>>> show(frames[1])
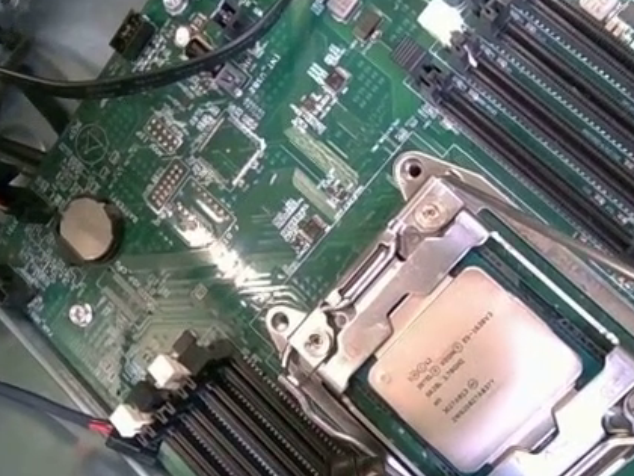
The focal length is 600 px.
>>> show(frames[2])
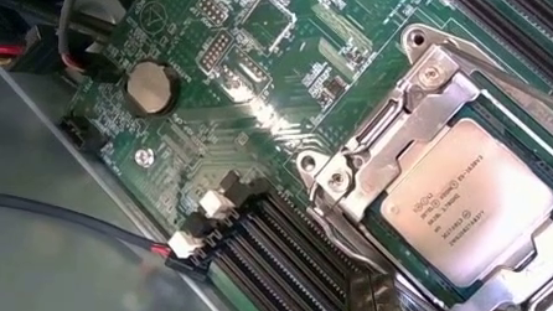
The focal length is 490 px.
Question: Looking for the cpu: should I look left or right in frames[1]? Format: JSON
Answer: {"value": "right"}

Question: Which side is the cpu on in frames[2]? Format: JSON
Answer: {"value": "right"}

